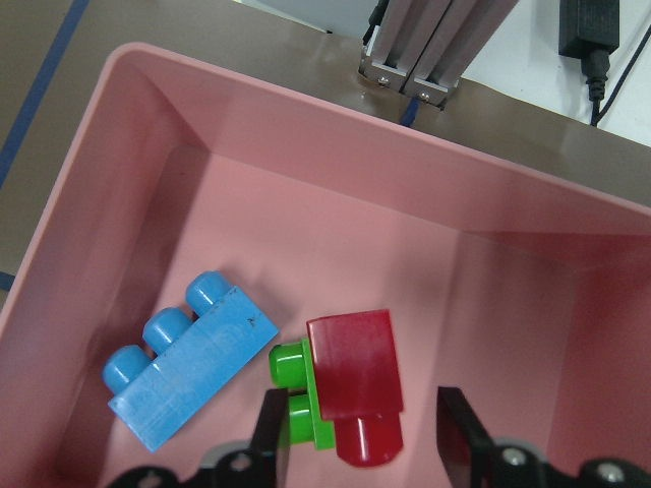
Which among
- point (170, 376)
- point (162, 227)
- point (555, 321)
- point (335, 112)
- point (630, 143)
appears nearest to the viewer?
point (335, 112)

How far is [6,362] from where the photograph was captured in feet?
0.673

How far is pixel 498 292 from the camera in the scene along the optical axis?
0.333 m

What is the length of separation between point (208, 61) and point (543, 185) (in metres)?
0.241

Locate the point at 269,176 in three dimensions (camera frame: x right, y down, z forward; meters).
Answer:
(-0.040, -0.047, 0.327)

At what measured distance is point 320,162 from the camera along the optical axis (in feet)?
0.958

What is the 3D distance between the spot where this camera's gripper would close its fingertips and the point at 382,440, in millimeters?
65

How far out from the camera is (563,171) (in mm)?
356

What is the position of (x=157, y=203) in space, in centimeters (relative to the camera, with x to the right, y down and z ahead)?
(-11.3, -2.7, 31.5)

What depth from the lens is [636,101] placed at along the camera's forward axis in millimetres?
458

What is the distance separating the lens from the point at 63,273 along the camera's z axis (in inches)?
9.15

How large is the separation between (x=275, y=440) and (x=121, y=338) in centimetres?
21.3

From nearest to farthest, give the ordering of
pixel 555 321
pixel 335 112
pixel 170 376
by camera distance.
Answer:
pixel 335 112 → pixel 170 376 → pixel 555 321

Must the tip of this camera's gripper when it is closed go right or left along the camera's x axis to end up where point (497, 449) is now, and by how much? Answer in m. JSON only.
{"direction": "right", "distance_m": 0.031}

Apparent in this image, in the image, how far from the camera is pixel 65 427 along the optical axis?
28.4 centimetres

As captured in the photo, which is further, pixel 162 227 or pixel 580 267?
pixel 580 267

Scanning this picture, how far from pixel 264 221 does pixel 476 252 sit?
150 millimetres

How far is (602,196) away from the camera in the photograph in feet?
0.793

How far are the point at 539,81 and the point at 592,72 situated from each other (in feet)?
0.155

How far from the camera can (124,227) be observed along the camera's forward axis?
29.0 cm

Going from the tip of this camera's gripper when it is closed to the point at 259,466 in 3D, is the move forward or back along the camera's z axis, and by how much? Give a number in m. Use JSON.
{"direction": "back", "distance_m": 0.050}

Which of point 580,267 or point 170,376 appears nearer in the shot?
point 170,376

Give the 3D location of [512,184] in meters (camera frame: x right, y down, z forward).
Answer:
(0.099, -0.032, 0.253)

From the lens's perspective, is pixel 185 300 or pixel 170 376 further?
pixel 185 300

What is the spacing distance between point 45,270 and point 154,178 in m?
0.112

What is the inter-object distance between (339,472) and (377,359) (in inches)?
4.92

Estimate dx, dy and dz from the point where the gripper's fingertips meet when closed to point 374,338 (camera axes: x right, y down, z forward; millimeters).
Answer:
(10, -14, 59)
